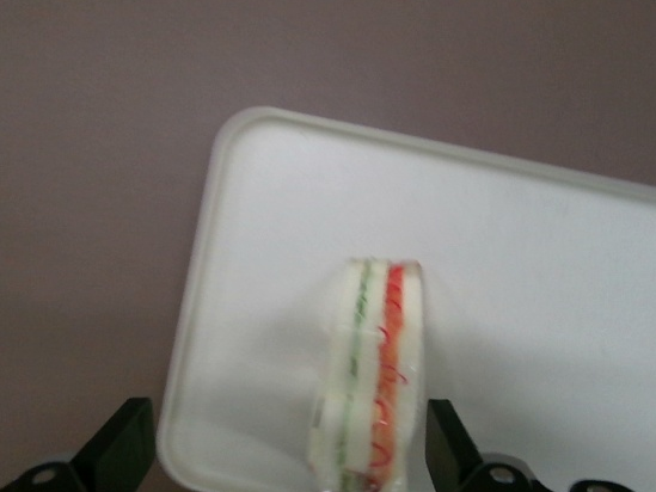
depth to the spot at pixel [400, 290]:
29 centimetres.
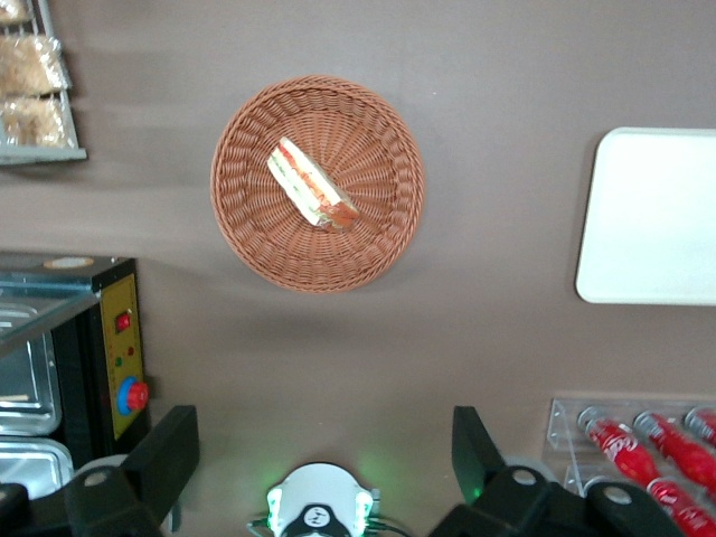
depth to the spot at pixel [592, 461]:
78 centimetres.
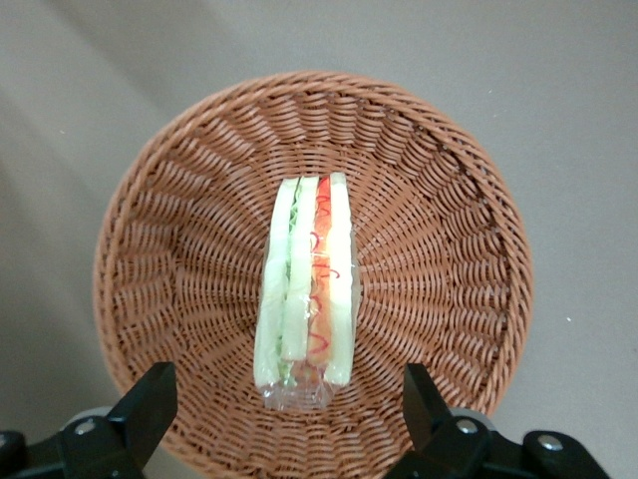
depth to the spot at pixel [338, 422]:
30 centimetres.
